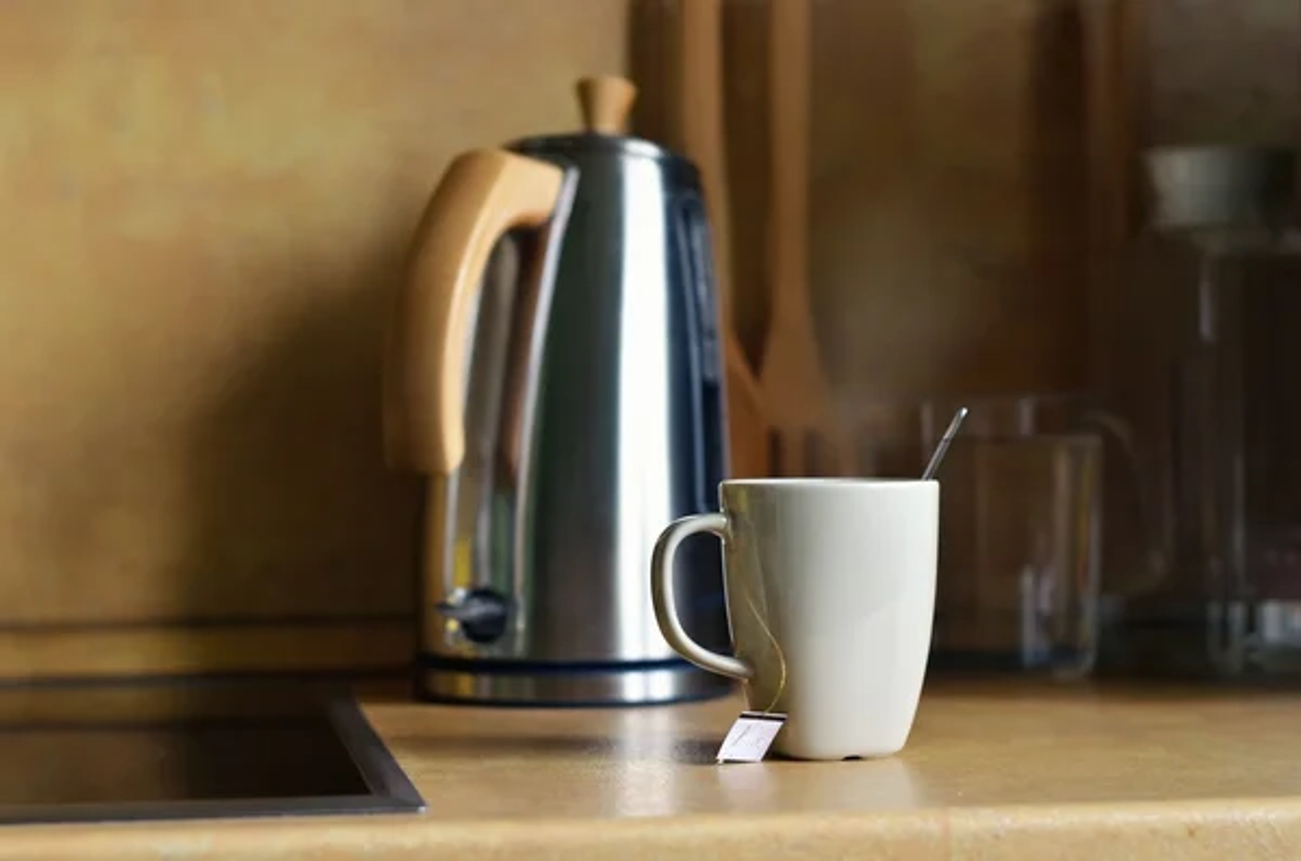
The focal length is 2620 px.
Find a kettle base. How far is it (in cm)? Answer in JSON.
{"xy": [564, 684], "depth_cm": 111.6}
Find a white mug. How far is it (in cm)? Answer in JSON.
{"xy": [820, 606], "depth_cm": 97.4}
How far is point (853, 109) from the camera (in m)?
1.314
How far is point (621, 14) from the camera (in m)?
1.297
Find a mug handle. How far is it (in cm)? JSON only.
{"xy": [671, 599], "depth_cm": 99.4}
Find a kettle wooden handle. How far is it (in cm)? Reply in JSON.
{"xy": [449, 302], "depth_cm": 107.0}
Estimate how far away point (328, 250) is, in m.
1.274
